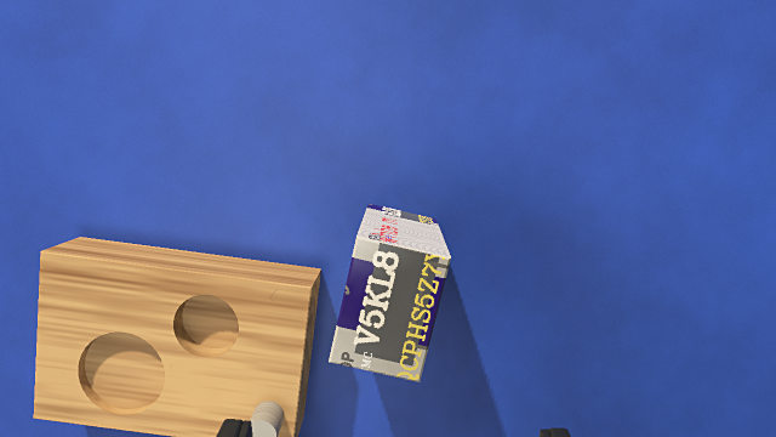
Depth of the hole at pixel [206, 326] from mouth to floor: 0.4 inches
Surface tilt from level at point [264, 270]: 90 degrees
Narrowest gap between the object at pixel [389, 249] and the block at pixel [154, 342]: 0.6 inches
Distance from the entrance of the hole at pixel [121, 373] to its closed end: 0.2 inches
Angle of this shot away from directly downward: 9 degrees
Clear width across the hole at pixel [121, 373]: 1.5 inches
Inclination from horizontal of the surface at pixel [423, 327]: 1 degree
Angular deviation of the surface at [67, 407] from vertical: 90 degrees
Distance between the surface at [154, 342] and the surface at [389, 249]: 5.0 inches
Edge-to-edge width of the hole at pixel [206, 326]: 1.1 inches
